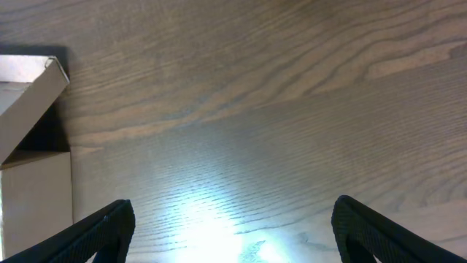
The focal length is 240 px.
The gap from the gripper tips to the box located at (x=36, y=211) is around 29.9 centimetres.
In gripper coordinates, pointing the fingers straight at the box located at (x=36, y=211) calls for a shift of 23.1 centimetres left and 13.1 centimetres down.
